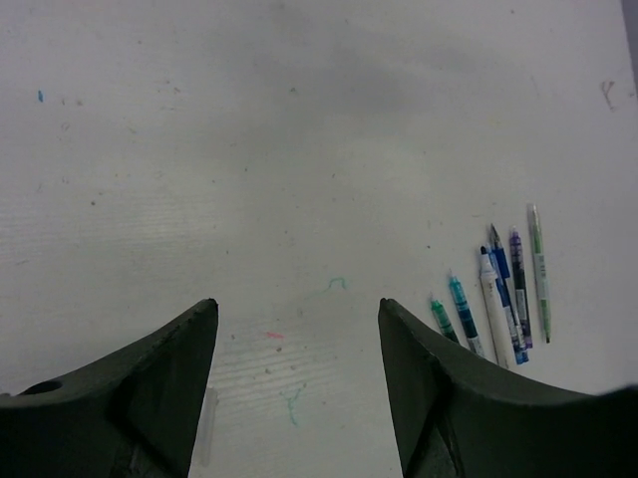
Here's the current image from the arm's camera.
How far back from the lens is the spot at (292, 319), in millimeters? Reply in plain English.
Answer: The spot at (292, 319) lies at roughly 268 millimeters from the camera.
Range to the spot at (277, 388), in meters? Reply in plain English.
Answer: From the viewpoint of this photo, the spot at (277, 388) is 0.26 meters away.
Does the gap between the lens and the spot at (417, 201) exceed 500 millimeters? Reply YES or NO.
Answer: NO
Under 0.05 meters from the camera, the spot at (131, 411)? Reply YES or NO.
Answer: NO
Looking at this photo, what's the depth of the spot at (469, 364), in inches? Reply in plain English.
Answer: The spot at (469, 364) sits 3 inches from the camera.
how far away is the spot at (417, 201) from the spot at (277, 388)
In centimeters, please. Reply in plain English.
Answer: The distance from the spot at (277, 388) to the spot at (417, 201) is 19 centimeters.
